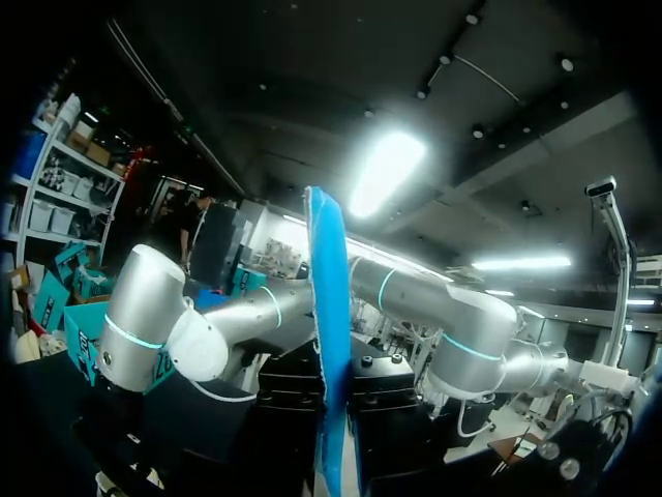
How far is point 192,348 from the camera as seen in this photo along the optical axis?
9.72 inches

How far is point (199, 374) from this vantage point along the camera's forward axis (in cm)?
24.6

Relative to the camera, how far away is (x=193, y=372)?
0.792 ft

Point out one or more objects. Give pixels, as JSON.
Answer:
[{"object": "insole", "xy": [331, 312]}]

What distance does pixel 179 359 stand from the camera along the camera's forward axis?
0.233 m
